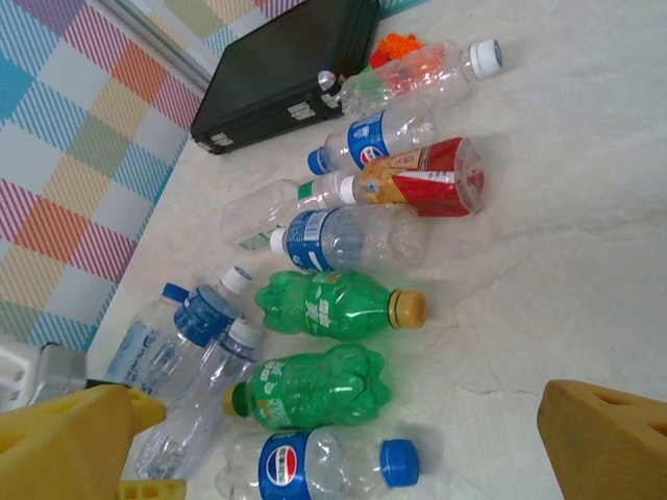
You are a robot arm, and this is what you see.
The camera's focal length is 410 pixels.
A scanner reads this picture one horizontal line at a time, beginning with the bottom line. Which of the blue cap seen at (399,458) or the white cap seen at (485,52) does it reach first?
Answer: the blue cap
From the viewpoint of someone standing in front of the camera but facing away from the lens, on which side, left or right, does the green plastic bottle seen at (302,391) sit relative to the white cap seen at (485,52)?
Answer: left
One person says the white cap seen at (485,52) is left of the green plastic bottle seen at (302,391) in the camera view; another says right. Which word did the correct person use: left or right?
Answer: right
